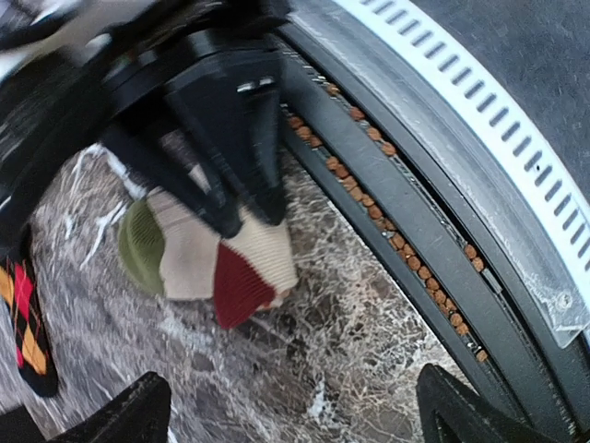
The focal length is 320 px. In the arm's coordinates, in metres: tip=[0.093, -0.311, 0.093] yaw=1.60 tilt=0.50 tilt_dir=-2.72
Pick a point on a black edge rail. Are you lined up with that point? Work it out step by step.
Black edge rail: pixel (380, 177)
Going straight down, the gripper lands at: (324, 324)
Offset right in the image ≈ 0.032 m
Offset up in the image ≈ 0.081 m
Image right, in the arm's axes = (cos(yaw), sin(yaw)) = (cos(1.60), sin(1.60)) = (-0.029, 1.000)
Image up, in the arm's axes = (-sin(yaw), cos(yaw)) = (-1.000, -0.029)
Move = offset right × image right + offset up × image up = 0.032 × (-0.029, 1.000) + 0.081 × (-1.000, -0.029) = (-0.082, 0.030) m
Target = tip + move = (0.093, -0.311) + (-0.082, 0.030) = (0.011, -0.281) m
Length of the move = √((-0.082)² + 0.030²) = 0.087 m
Lined up (within 0.02 m)? 0.087 ≥ 0.02, so no
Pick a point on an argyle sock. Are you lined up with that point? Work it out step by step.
Argyle sock: pixel (17, 276)
Going straight down, the gripper lands at: (324, 324)
Offset right in the image ≈ -0.292 m
Offset up in the image ≈ 0.014 m
Image right, in the arm's axes = (cos(yaw), sin(yaw)) = (cos(1.60), sin(1.60)) = (-0.029, 1.000)
Image up, in the arm's axes = (-sin(yaw), cos(yaw)) = (-1.000, -0.029)
Move = offset right × image right + offset up × image up = -0.292 × (-0.029, 1.000) + 0.014 × (-1.000, -0.029) = (-0.006, -0.292) m
Target = tip + move = (0.093, -0.311) + (-0.006, -0.292) = (0.087, -0.603) m
Length of the move = √((-0.006)² + (-0.292)²) = 0.292 m
Lined up (within 0.02 m)? 0.292 ≥ 0.02, so no
